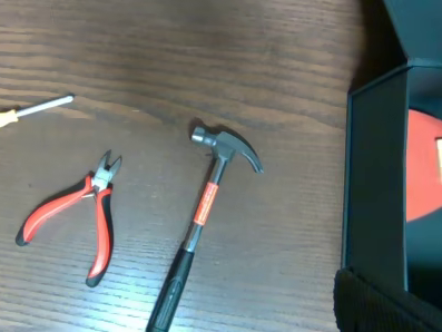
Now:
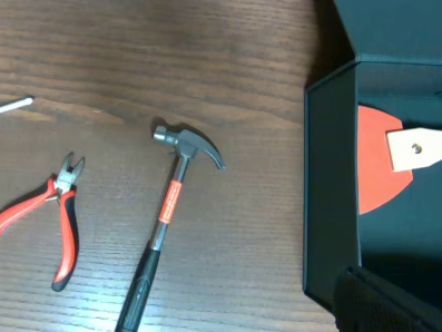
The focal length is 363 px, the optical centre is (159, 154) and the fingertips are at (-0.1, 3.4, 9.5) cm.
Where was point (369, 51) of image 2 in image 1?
[422, 56]
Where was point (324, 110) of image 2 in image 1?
[369, 116]
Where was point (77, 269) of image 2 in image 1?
[111, 266]
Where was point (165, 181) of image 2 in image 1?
[201, 183]
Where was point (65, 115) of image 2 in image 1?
[104, 113]
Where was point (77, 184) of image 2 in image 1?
[113, 182]
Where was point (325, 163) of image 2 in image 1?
[369, 170]
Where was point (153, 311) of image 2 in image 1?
[184, 312]
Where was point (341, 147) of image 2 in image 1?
[387, 154]
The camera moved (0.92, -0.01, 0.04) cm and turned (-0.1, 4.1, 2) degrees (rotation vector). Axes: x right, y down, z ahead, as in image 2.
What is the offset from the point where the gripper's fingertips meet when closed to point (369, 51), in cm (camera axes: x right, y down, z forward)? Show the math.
Same point in image 1: (422, 56)
Lens distortion: small, but the shift is too small to rely on once the turn is undone
Depth by eye ≈ 25.4 cm
Right of the camera = (x - centre x) * depth / focal length = (369 - 159) * 25.4 / 363 = 14.7 cm
Down from the camera = (y - centre y) * depth / focal length = (51 - 154) * 25.4 / 363 = -7.2 cm
Offset = (right, down, depth) - fingertips = (14.7, -7.2, 25.4) - (-0.1, 3.4, 9.5) = (14.8, -10.6, 15.9) cm
Is that point where the fingertips would close? no
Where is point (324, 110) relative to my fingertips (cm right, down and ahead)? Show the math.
Same point in image 1: (369, 116)
Lens distortion: small, but the shift is too small to rely on once the turn is undone
Depth by eye ≈ 29.3 cm
Right of the camera = (x - centre x) * depth / focal length = (324 - 159) * 29.3 / 363 = 13.3 cm
Down from the camera = (y - centre y) * depth / focal length = (110 - 154) * 29.3 / 363 = -3.6 cm
Offset = (right, down, depth) - fingertips = (13.3, -3.6, 29.3) - (-0.1, 3.4, 9.5) = (13.4, -7.0, 19.8) cm
Is that point where the fingertips would close? no
